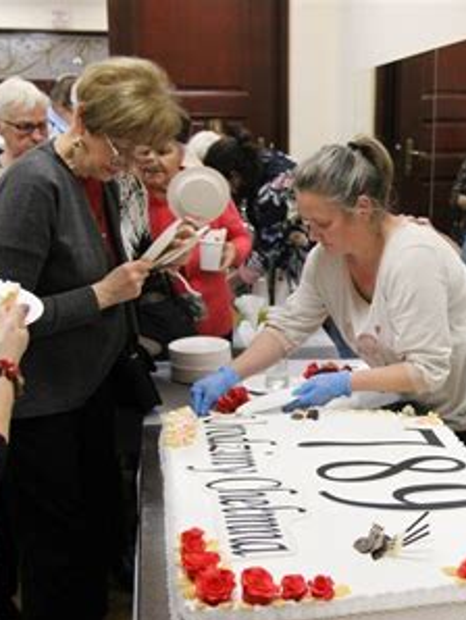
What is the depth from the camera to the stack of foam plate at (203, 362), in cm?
182.3
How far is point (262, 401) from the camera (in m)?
1.496
